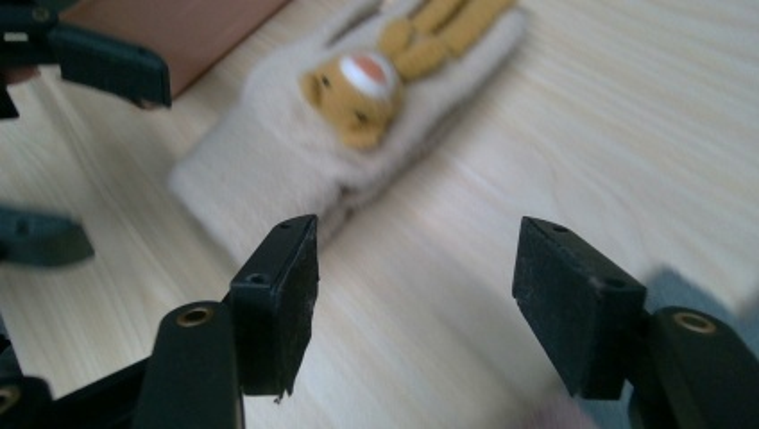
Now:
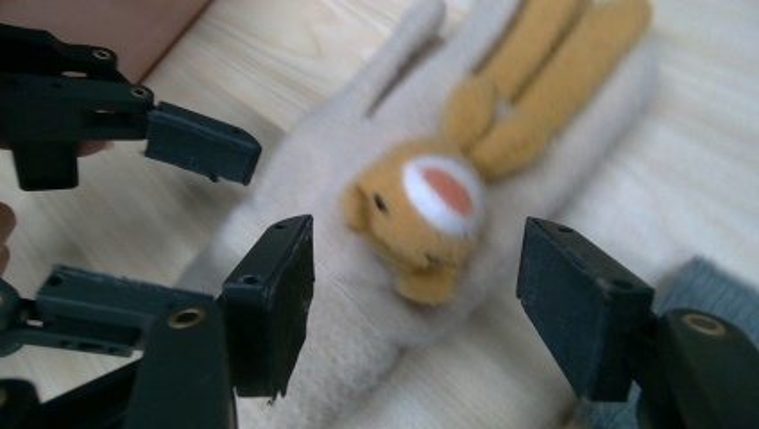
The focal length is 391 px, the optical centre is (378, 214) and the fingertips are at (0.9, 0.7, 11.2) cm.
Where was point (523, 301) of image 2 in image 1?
[519, 300]
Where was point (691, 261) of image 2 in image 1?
[662, 271]
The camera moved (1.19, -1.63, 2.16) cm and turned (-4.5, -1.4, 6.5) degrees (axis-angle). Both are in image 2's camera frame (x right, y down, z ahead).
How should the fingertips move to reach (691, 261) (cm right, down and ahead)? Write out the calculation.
In image 1: (662, 271)
Lens distortion: small
With the camera's turn undone = (662, 271) rotated by (4.5, 1.4, -6.5) degrees = (678, 207)
Disparity in y = 207 − 261 = -54 px
Pixels from centre = 207 − 214 = -7 px
Depth = (focal length × move down − pixels from centre × move ahead) / disparity = (391 × (-1.63) − (-7) × 2.16) / (-54) = (-637.33 − (-15.12)) / (-54) = -622.21 / (-54) = 11.5 cm
Right of the camera = (x − centre x) × depth / focal length = (691 − 378) × 11.5 / 391 = 9.2 cm
Down from the camera = (y − centre y) × depth / focal length = (261 − 214) × 11.5 / 391 = 1.4 cm
From the fingertips = (right, down, depth) − fingertips = (9.2, 1.4, 11.5) − (0.9, 0.7, 11.2) = (8.3, 0.7, 0.3) cm
Is that point where the fingertips would close? no
